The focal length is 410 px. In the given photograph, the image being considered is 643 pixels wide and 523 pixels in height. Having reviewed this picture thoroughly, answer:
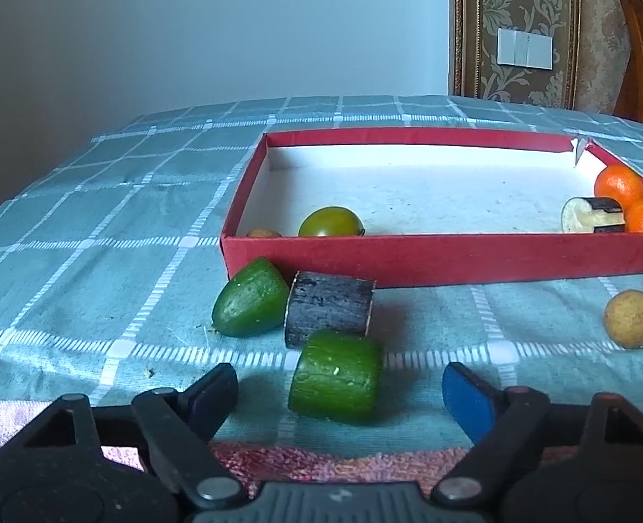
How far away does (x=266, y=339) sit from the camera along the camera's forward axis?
0.188 metres

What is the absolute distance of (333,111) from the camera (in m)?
0.573

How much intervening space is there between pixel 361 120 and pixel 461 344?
40.1 centimetres

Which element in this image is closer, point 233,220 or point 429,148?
point 233,220

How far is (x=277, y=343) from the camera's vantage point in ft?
0.610

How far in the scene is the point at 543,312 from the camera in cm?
19.1

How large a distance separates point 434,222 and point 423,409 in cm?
15.0

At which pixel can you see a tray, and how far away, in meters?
(458,257), 0.198 meters

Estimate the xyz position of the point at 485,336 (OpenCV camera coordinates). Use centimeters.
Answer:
(7.6, 3.5, 17.8)

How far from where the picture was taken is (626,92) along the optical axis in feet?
2.976

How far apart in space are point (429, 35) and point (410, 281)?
2.742ft

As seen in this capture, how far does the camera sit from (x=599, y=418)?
74mm

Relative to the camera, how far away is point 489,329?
0.182 meters

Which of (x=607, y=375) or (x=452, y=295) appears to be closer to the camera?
(x=607, y=375)

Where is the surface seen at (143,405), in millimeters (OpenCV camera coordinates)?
(-44, 35, 89)

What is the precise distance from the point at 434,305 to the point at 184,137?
423 mm

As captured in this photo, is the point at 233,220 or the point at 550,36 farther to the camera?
the point at 550,36

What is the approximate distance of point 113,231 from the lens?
29.2 centimetres
